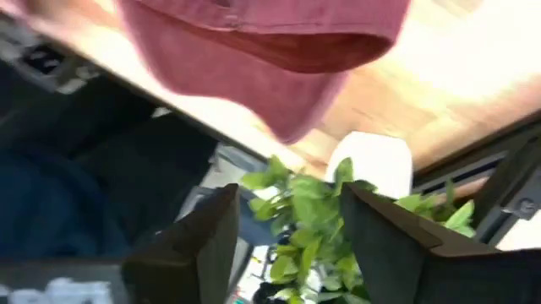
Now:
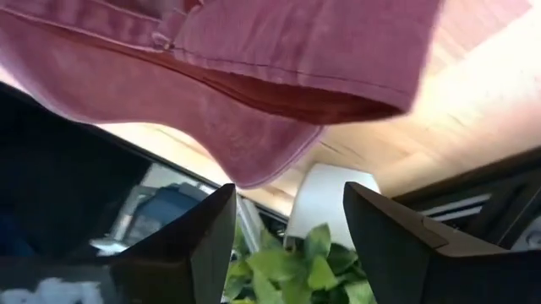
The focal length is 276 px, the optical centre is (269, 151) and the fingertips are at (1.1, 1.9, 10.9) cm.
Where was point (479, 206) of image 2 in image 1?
[501, 163]
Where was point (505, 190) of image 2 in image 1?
[523, 145]
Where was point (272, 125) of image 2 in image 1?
[310, 85]
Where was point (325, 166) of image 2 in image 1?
[360, 134]
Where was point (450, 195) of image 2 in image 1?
[474, 156]
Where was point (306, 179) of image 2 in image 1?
[341, 145]
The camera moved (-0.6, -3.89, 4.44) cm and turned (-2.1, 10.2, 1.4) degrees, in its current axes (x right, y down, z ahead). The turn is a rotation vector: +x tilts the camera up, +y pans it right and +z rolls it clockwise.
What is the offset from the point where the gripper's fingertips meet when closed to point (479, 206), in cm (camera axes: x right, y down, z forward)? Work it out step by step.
Match in image 1: (501, 163)
Lens distortion: small
With the camera's turn undone = (501, 163) rotated by (2.1, -10.2, -1.4) degrees = (427, 148)
Disparity in y = 148 - 206 = -58 px
Pixels from centre = 148 - 151 = -3 px
Depth = (focal length * move down - pixels from centre * move ahead) / disparity = (276 * (-3.89) - (-3) * 4.44) / (-58) = (-1073.64 - (-13.32)) / (-58) = -1060.32 / (-58) = 18.3 cm
Right of the camera: about 14.2 cm
Down from the camera: about 3.7 cm
From the fingertips = (right, down, depth) - fingertips = (14.2, 3.7, 18.3) - (1.1, 1.9, 10.9) = (13.1, 1.8, 7.4) cm
If I closed now, would that point be between the fingertips? no
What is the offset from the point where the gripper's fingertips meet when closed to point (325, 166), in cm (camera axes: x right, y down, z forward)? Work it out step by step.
Match in image 1: (360, 134)
Lens distortion: small
With the camera's turn undone = (360, 134) rotated by (2.1, -10.2, -1.4) degrees = (308, 123)
Disparity in y = 123 - 166 = -43 px
Pixels from centre = 123 - 151 = -28 px
Depth = (focal length * move down - pixels from centre * move ahead) / disparity = (276 * (-3.89) - (-28) * 4.44) / (-43) = (-1073.64 - (-124.32)) / (-43) = -949.32 / (-43) = 22.1 cm
Right of the camera = (x - centre x) * depth / focal length = (325 - 269) * 22.1 / 276 = 4.5 cm
Down from the camera = (y - centre y) * depth / focal length = (166 - 151) * 22.1 / 276 = 1.2 cm
From the fingertips = (right, down, depth) - fingertips = (4.5, 1.2, 22.1) - (1.1, 1.9, 10.9) = (3.4, -0.7, 11.2) cm
If I closed now, would that point be between the fingertips? no
